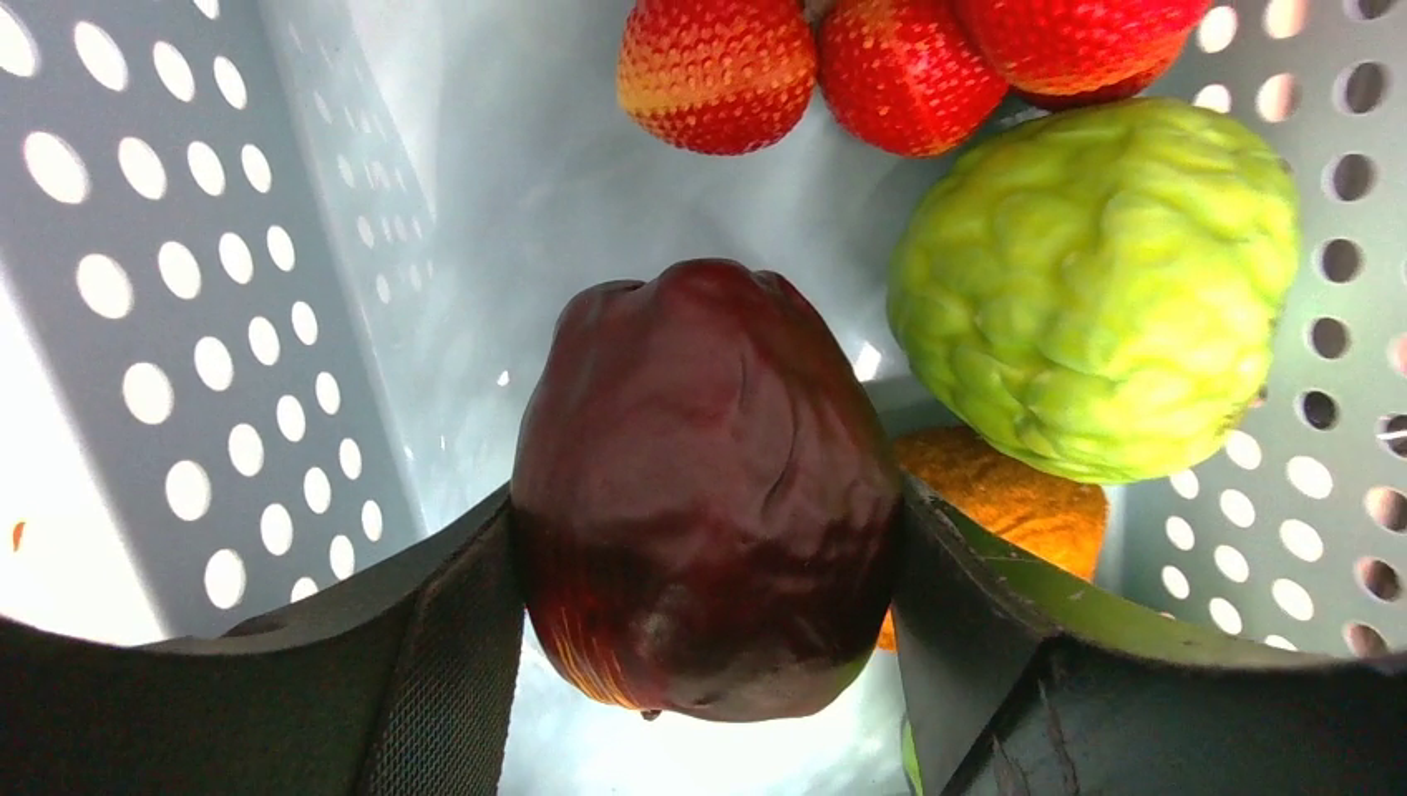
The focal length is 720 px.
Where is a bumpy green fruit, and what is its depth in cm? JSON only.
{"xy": [1095, 282], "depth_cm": 11.4}
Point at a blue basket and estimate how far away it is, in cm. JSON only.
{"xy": [199, 332], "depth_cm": 11.1}
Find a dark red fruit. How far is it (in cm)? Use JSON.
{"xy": [704, 481], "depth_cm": 9.8}
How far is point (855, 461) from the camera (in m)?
0.105
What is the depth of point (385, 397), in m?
0.168
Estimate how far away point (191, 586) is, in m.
0.099
